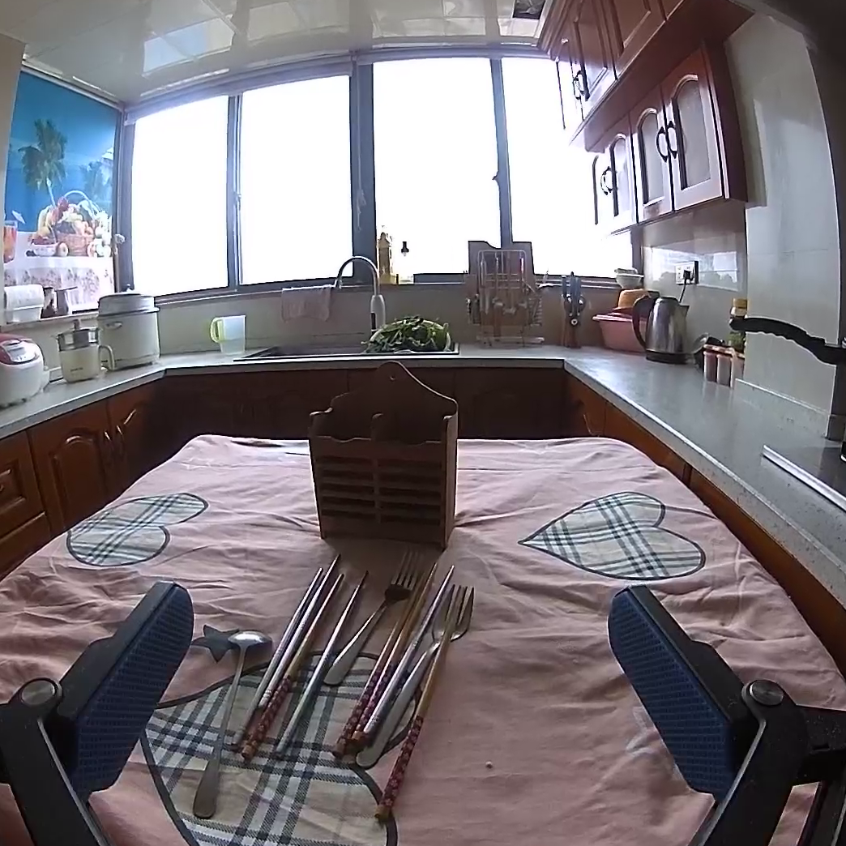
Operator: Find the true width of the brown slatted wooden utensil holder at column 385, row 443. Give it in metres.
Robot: Roughly 0.151 m.
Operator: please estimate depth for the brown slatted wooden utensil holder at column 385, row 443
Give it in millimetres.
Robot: Roughly 494 mm.
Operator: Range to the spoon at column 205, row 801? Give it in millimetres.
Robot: Roughly 212 mm.
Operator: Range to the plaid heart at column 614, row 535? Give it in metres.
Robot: Roughly 0.501 m.
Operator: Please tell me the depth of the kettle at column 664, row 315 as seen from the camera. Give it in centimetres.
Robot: Roughly 146.3 cm.
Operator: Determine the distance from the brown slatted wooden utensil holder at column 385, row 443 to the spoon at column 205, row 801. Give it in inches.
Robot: Roughly 14.2 in.
